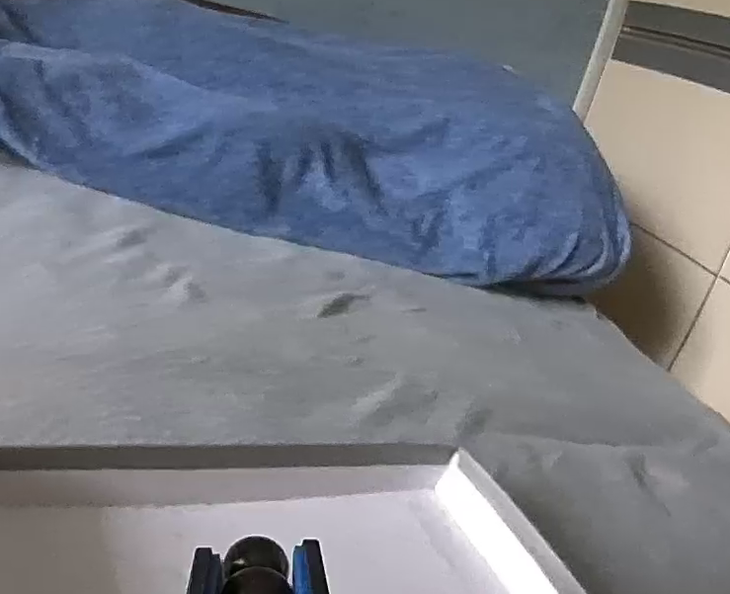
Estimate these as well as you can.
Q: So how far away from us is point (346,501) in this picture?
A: 33.7 centimeters
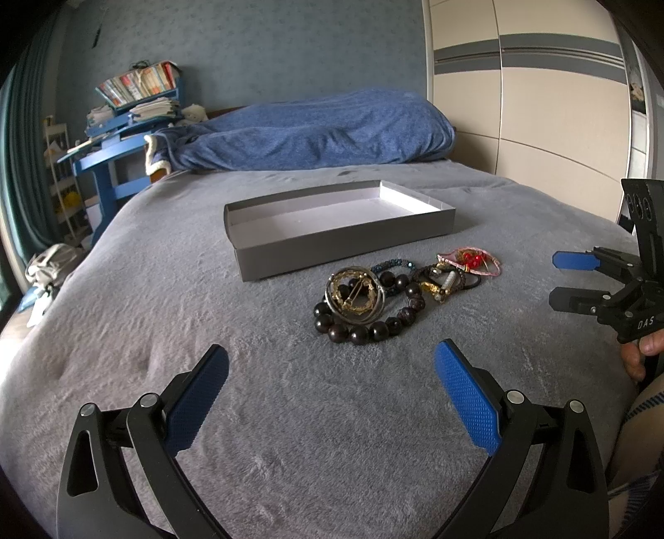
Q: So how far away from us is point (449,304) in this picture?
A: 20.5 centimeters
